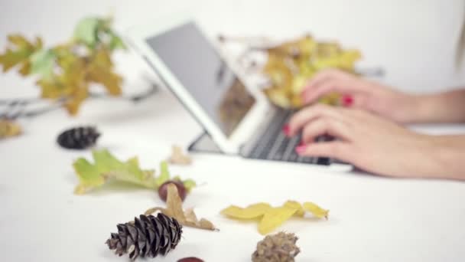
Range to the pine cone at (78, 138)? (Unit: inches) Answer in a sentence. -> The pine cone at (78, 138) has a depth from the camera of 38.6 inches.
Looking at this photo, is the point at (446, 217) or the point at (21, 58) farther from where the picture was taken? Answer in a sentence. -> Checking the point at (446, 217) against the point at (21, 58), the farther from the camera turns out to be the point at (21, 58).
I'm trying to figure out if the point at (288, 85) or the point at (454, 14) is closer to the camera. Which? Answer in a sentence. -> Of the point at (288, 85) and the point at (454, 14), the one in front from the camera's view is the point at (288, 85).
